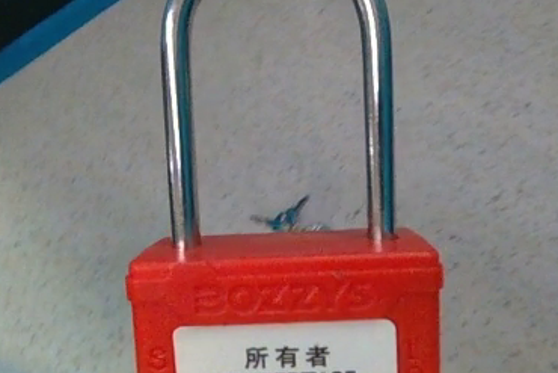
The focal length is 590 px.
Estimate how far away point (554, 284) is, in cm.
31.7
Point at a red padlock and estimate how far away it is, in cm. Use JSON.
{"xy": [290, 345], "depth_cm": 7.1}
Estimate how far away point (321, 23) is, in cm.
51.5
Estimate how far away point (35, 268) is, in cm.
41.0
